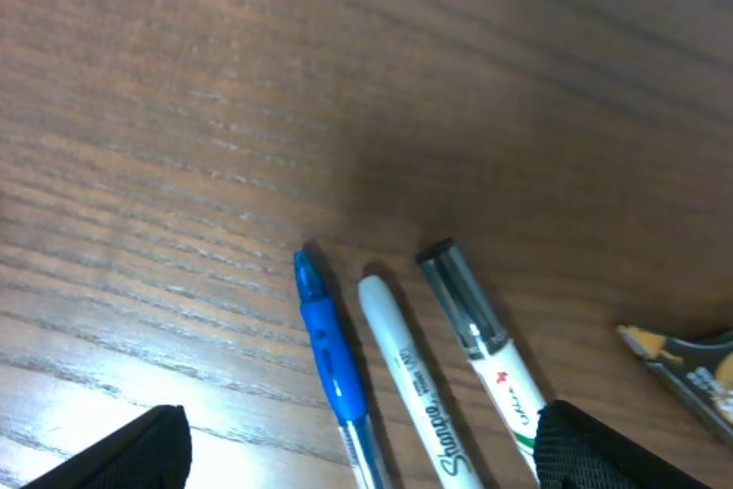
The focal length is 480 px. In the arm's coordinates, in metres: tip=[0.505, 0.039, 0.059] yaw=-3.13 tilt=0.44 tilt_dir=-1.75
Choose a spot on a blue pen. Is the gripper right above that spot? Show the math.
Blue pen: pixel (337, 370)
Going straight down, the gripper lands at: (341, 372)
Error right in the picture ≈ -0.001 m
Error up in the picture ≈ 0.001 m
Picture right, in the arm's axes = (cos(yaw), sin(yaw)) = (cos(-3.13), sin(-3.13)) = (-1.000, -0.012)
Picture up, in the arm's axes = (-sin(yaw), cos(yaw)) = (0.012, -1.000)
Move = error right · picture right + error up · picture up = -0.001 · (-1.000, -0.012) + 0.001 · (0.012, -1.000) = (0.001, -0.001) m
Goal = tip + move = (0.505, 0.039) + (0.001, -0.001) = (0.506, 0.038) m
Distance to move = √(0.001² + (-0.001)²) = 0.001 m
Lined up (within 0.02 m)? 0.001 < 0.02, so yes
